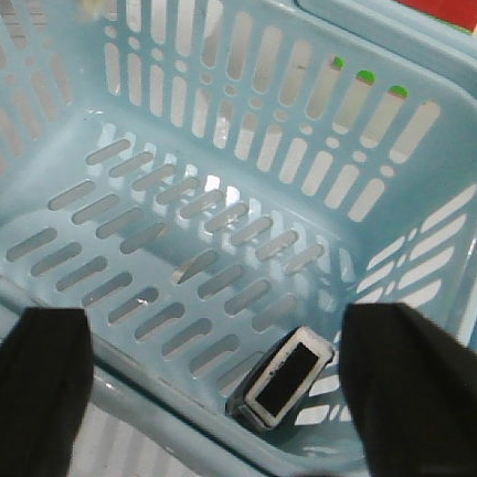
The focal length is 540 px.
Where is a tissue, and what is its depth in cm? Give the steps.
Position in the image: (286, 379)
Edges: (258, 362), (301, 396)
Span in pixels = √((301 − 258)² + (396 − 362)²) = 55 px
True span ≈ 2.9 cm
Depth = focal length × true span ÷ span in pixels = 540 × 2.9 ÷ 55 = 28.5 cm
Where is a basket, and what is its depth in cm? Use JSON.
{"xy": [184, 81], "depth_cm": 38.0}
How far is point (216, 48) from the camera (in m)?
0.339
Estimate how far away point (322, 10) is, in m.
0.285
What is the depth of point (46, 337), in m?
0.096
